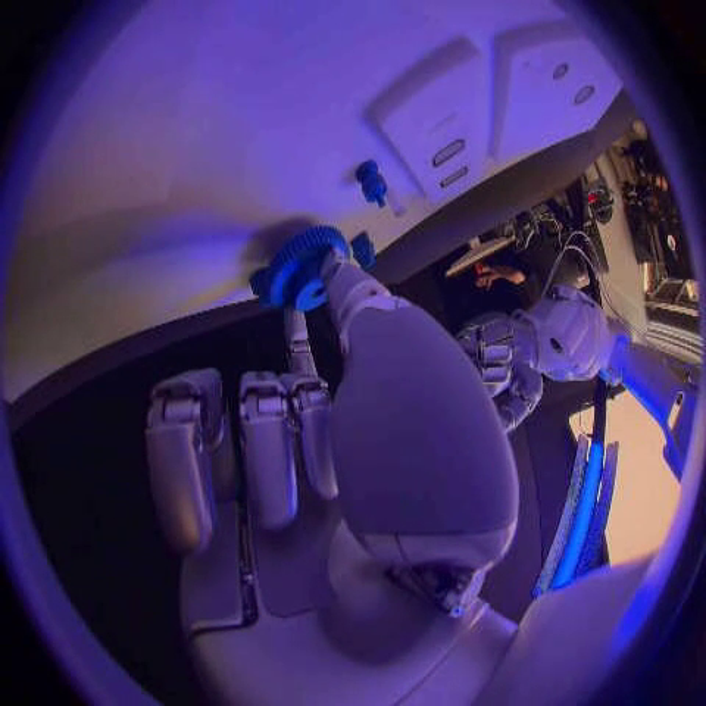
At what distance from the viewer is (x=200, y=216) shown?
0.211 feet

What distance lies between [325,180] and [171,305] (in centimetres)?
11.8

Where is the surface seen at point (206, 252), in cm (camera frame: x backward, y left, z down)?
(-8.5, 7.5, -4.3)

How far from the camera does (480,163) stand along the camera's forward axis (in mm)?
106

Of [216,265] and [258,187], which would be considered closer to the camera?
[258,187]

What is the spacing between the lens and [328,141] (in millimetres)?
66

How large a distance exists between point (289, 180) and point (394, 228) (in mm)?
146

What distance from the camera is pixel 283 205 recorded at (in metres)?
0.090

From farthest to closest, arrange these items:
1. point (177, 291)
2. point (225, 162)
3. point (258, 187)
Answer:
point (177, 291), point (258, 187), point (225, 162)

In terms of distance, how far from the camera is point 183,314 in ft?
0.396

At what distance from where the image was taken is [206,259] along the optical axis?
0.297 ft

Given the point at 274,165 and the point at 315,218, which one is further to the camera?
the point at 315,218

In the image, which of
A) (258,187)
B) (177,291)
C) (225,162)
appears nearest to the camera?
(225,162)

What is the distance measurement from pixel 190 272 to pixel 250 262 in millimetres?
42

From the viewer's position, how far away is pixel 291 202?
9.2 cm

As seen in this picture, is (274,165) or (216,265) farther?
(216,265)

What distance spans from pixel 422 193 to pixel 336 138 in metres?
0.106

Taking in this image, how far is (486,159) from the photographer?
10.3cm

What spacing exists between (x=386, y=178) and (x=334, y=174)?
0.040 m

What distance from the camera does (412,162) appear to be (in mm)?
89

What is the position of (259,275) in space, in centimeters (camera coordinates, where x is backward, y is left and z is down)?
(-13.7, 6.6, -4.6)

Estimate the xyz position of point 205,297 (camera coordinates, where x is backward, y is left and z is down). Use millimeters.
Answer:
(-123, 106, -33)

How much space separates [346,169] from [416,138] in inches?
1.51
